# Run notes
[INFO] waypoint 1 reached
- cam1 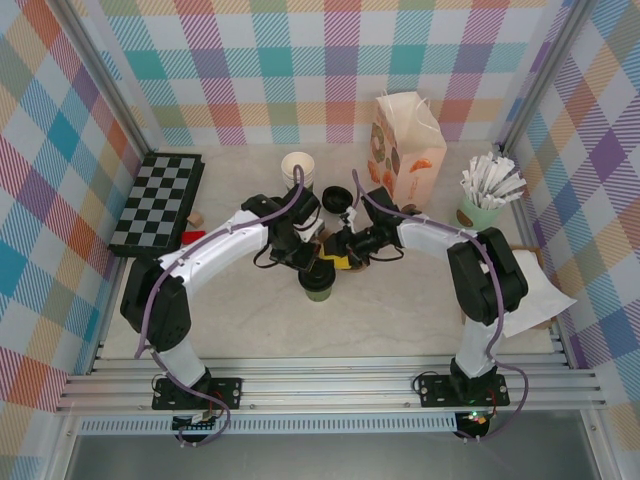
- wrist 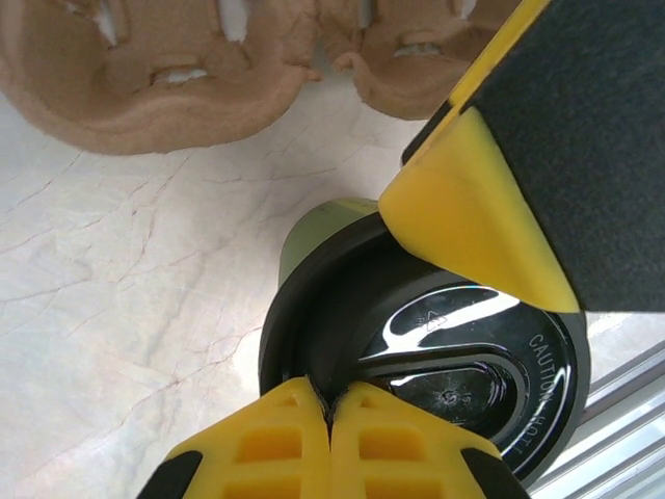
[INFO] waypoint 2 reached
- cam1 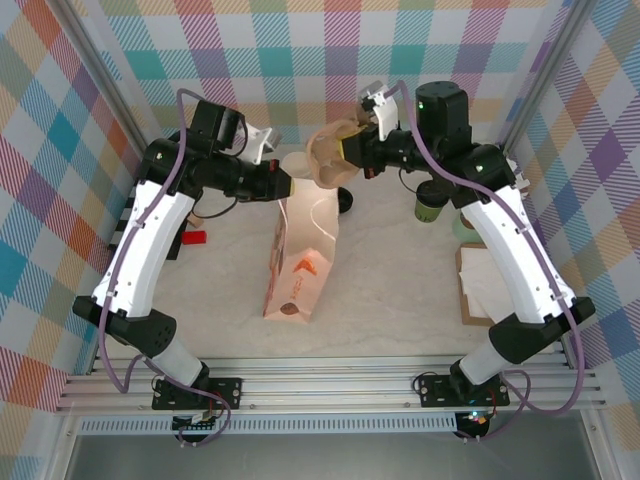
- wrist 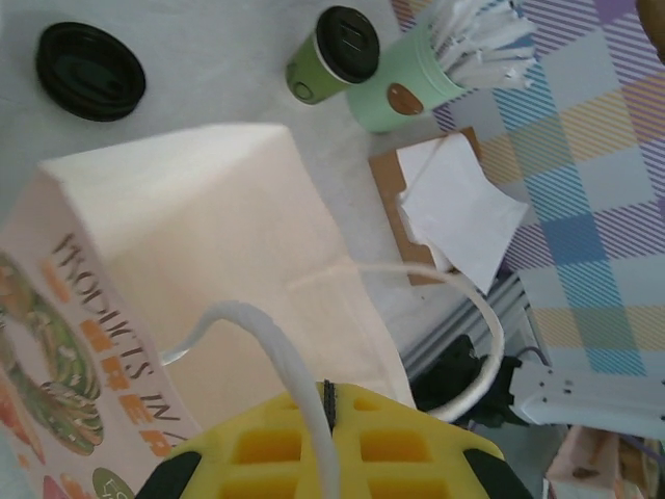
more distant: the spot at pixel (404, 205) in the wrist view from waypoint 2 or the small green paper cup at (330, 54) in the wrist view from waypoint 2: The spot at pixel (404, 205) in the wrist view from waypoint 2.
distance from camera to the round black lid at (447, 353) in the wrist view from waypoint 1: 9cm.
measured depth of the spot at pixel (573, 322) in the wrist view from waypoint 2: 77cm.
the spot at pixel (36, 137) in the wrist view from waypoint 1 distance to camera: 17cm.
